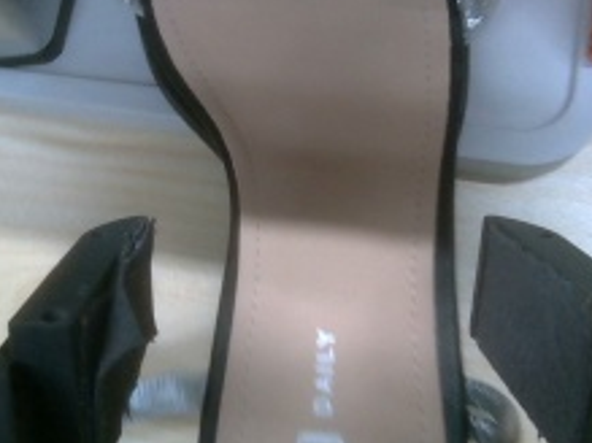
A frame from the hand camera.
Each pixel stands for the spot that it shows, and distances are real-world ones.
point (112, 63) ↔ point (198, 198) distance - 4.8 cm
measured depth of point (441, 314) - 13.1 cm
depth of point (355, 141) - 13.6 cm
